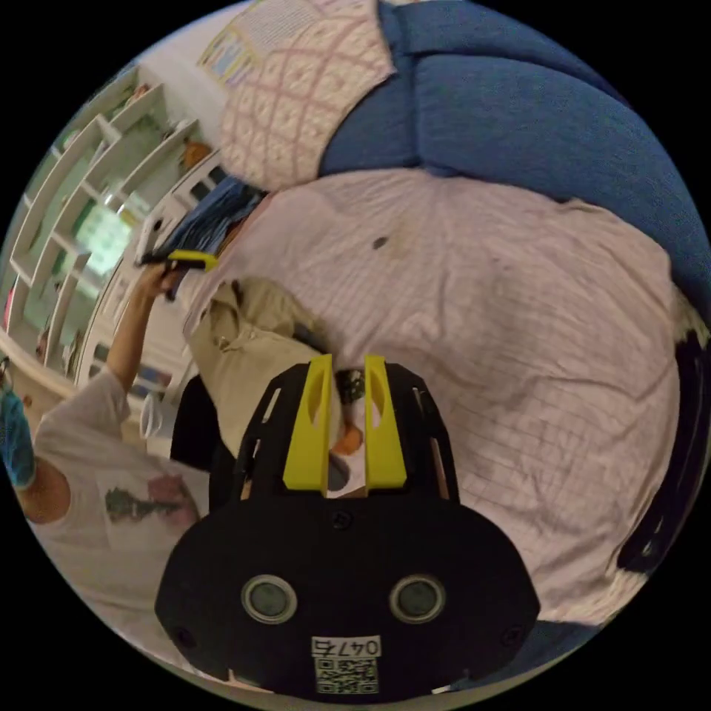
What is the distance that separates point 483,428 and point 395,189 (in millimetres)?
577

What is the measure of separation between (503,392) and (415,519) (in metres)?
0.248

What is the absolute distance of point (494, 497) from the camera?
7.41 inches

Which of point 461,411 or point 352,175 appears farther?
point 352,175

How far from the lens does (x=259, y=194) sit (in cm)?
76.5

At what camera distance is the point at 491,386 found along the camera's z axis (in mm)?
235

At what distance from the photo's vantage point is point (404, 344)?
11.80 inches

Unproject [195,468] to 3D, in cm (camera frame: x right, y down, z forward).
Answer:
(-51.6, 33.6, 48.9)

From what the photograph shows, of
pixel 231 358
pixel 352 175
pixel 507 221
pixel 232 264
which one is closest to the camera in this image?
pixel 507 221

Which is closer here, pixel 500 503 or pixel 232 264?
pixel 500 503

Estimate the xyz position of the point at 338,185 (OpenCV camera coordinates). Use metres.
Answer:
(-0.066, -0.580, 0.542)

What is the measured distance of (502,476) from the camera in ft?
0.634

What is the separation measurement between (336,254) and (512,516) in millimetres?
551

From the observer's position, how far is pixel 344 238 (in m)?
0.437

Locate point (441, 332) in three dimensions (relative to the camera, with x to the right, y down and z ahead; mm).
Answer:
(117, -43, 283)

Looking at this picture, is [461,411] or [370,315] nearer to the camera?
[461,411]

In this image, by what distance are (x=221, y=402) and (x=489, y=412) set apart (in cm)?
51.0

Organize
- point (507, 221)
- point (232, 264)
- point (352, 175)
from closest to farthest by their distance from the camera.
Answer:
point (507, 221) < point (352, 175) < point (232, 264)

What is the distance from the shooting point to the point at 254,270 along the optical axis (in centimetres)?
56.2

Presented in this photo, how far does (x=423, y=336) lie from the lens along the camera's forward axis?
0.957ft

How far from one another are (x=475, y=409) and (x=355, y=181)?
2.316ft

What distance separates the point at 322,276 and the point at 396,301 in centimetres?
18.5

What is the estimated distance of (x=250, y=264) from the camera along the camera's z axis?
0.589 m
